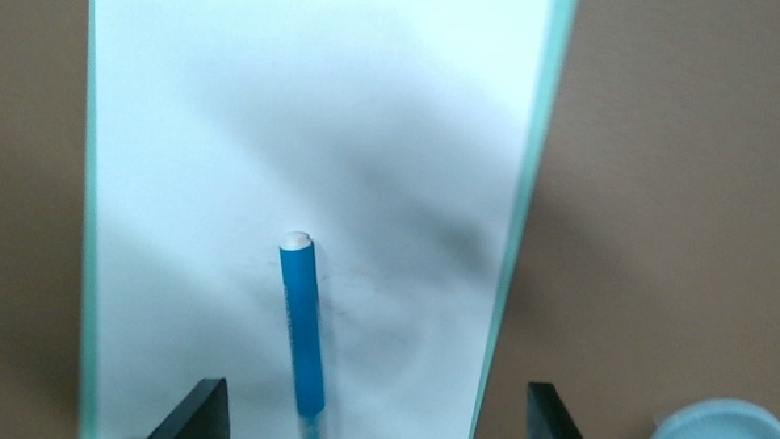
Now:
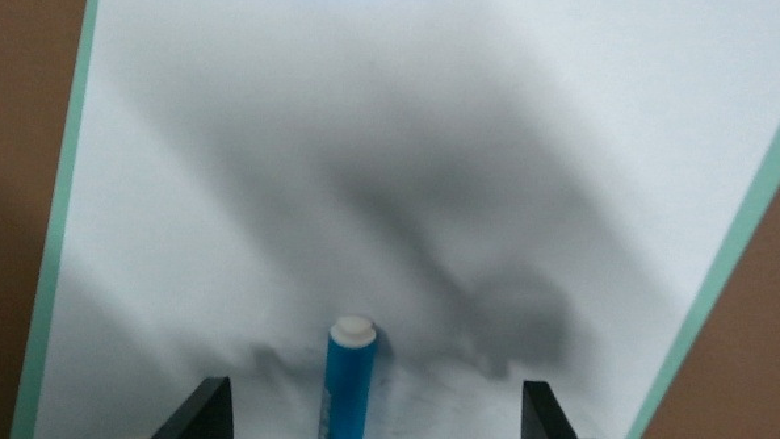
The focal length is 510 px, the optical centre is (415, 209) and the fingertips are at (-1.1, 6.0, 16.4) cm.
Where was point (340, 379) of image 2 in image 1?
[293, 275]
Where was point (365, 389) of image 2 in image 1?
[314, 284]
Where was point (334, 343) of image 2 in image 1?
[284, 251]
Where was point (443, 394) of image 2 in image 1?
[366, 280]
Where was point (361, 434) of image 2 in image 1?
[316, 319]
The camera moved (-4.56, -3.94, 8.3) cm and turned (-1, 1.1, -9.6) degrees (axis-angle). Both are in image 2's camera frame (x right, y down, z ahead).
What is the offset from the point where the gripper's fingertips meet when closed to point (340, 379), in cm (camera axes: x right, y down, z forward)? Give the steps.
Same point in image 1: (293, 275)
Lens distortion: small
Without the rotation = (293, 275) rotated by (1, -1.1, 9.6) degrees = (274, 244)
Shift in y = 244 - 379 = -135 px
Pixels from centre = 244 - 209 = 35 px
Depth = (focal length × move down - pixels from centre × move ahead) / shift = (510 × (-3.94) - 35 × 8.3) / (-135) = (-2009.4 - 290.5) / (-135) = -2299.9 / (-135) = 17.0 cm
Right of the camera = (x - centre x) × depth / focal length = (340 - 415) × 17.0 / 510 = -2.5 cm
Down from the camera = (y - centre y) × depth / focal length = (379 - 209) × 17.0 / 510 = 5.7 cm
Offset = (right, down, depth) - fingertips = (-2.5, 5.7, 17.0) - (-1.1, 6.0, 16.4) = (-1.4, -0.3, 0.6) cm
Between the fingers? maybe
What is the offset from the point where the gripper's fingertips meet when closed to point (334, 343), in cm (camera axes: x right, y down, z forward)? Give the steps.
Same point in image 1: (284, 251)
Lens distortion: small
Without the rotation = (284, 251) rotated by (1, -1.1, 9.6) degrees = (269, 219)
Shift in y = 219 - 343 = -124 px
Pixels from centre = 219 - 209 = 10 px
Depth = (focal length × move down - pixels from centre × move ahead) / shift = (510 × (-3.94) - 10 × 8.3) / (-124) = (-2009.4 - 83) / (-124) = -2092.4 / (-124) = 16.9 cm
Right of the camera = (x - centre x) × depth / focal length = (334 - 415) × 16.9 / 510 = -2.7 cm
Down from the camera = (y - centre y) × depth / focal length = (343 - 209) × 16.9 / 510 = 4.4 cm
Offset = (right, down, depth) - fingertips = (-2.7, 4.4, 16.9) - (-1.1, 6.0, 16.4) = (-1.6, -1.6, 0.5) cm
Between the fingers? maybe
